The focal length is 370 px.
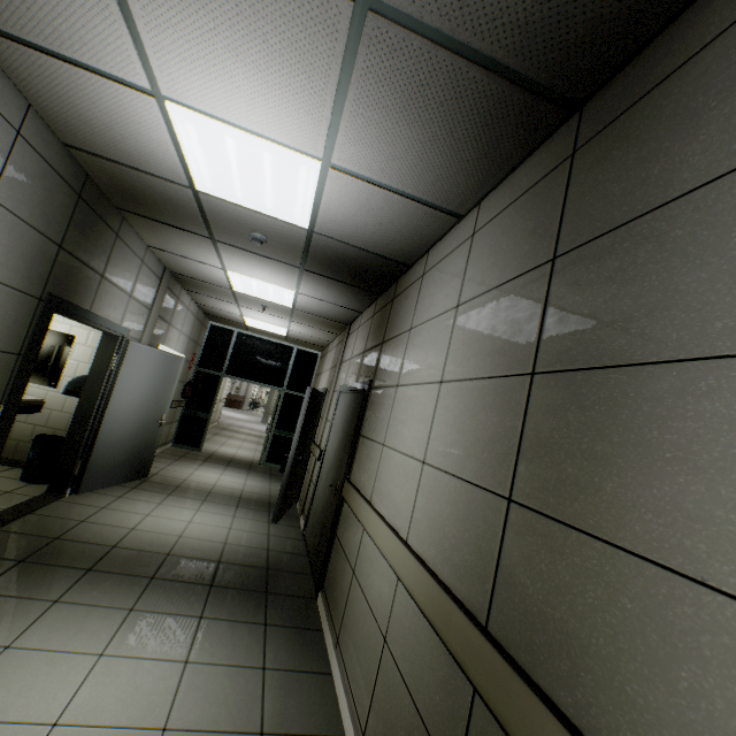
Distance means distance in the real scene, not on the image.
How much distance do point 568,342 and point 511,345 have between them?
0.34 metres

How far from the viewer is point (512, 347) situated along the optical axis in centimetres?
161

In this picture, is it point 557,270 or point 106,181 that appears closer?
point 557,270

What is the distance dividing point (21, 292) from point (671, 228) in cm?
404

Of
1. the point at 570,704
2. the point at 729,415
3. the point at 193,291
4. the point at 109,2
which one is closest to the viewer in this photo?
the point at 729,415

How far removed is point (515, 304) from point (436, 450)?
34.7 inches

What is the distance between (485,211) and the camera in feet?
7.43

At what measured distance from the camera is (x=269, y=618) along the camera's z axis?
3.07 meters

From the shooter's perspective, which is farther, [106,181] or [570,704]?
[106,181]

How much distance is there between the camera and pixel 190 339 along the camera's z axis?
8.22 m

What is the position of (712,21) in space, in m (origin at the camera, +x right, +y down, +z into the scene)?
(1.02, -1.03, 1.09)

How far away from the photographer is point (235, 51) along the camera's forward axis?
172cm

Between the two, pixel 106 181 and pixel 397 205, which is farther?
pixel 106 181

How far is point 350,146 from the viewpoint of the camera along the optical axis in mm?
2146

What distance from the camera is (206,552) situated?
3957 millimetres

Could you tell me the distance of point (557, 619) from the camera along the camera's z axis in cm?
105

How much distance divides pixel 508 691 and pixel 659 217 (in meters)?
1.46

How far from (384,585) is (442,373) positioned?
4.35ft

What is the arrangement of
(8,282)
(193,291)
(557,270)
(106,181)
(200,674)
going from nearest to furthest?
(557,270) → (200,674) → (8,282) → (106,181) → (193,291)

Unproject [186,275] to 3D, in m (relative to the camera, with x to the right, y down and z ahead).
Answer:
(-2.84, -1.45, 5.77)

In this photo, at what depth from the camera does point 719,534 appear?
2.46 ft

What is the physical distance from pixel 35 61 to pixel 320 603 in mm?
4373

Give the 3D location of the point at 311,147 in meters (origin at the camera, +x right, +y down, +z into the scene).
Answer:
(-0.35, -1.34, 2.24)
